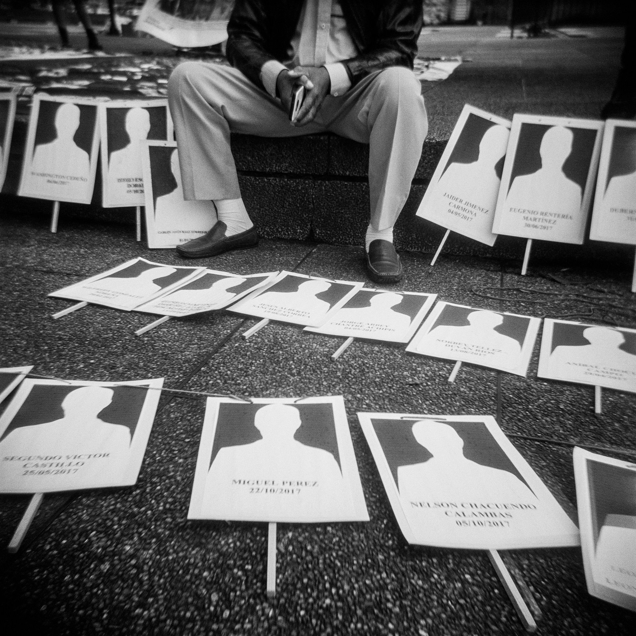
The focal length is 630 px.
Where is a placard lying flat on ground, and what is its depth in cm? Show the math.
Pixel: (462, 483)
Opposite edges: (357, 414), (577, 544)
Span in the image = √((577 - 357)² + (544 - 414)²) = 256 px
Physical span ≈ 40.2 cm
Distance from the camera = focal length · physical span / span in the image = 630 · 40.2 / 256 = 98.9 cm
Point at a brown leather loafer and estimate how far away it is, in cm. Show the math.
Pixel: (217, 242)
Opposite edges: (177, 250), (257, 235)
Span in the image = √((257 - 177)² + (250 - 235)²) = 81 px
Physical span ≈ 26.7 cm
Distance from the camera = focal length · physical span / span in the image = 630 · 26.7 / 81 = 207.7 cm
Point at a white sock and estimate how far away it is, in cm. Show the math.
Pixel: (233, 215)
Opposite edges: (221, 199), (244, 231)
Span in the image = √((244 - 221)² + (231 - 199)²) = 39 px
Physical span ≈ 13.2 cm
Distance from the camera = focal length · physical span / span in the image = 630 · 13.2 / 39 = 213.2 cm
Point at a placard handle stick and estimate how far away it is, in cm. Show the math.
Pixel: (271, 561)
Opposite edges: (271, 523), (271, 598)
Span in the image = 598 - 523 = 75 px
Physical span ≈ 10.2 cm
Distance from the camera = focal length · physical span / span in the image = 630 · 10.2 / 75 = 85.7 cm
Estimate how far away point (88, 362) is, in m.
1.352
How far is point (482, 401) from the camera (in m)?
1.258
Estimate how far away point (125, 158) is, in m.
2.226
